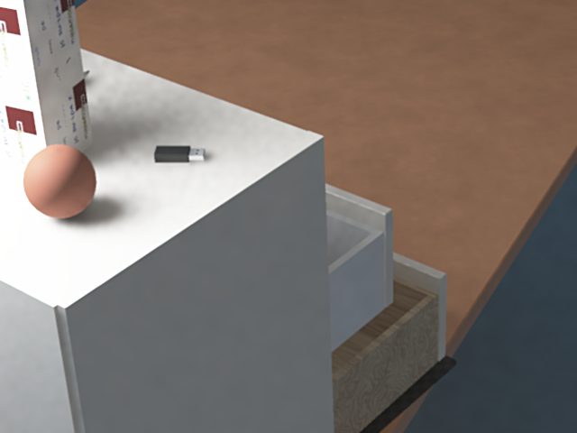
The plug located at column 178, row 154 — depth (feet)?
Roughly 3.8 feet
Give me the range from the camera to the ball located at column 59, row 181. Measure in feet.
Roughly 3.5 feet
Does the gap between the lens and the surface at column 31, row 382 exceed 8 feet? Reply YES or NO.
NO
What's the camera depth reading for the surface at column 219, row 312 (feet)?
Roughly 3.8 feet
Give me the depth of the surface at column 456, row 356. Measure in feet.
Roughly 8.6 feet
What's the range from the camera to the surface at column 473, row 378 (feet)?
Roughly 8.4 feet
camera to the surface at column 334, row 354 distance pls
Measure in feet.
Roughly 5.2 feet
